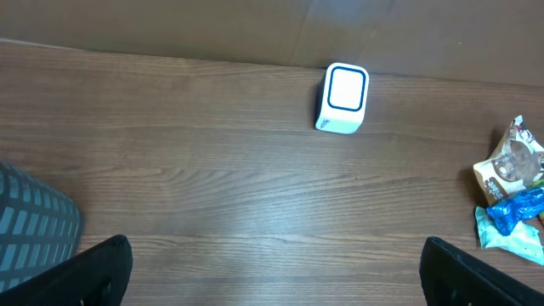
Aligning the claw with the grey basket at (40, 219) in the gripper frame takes 28 centimeters to the left and 15 centimeters down.
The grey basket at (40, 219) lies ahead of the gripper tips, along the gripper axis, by 19 centimeters.
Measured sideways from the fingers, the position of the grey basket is 28 centimeters to the left.
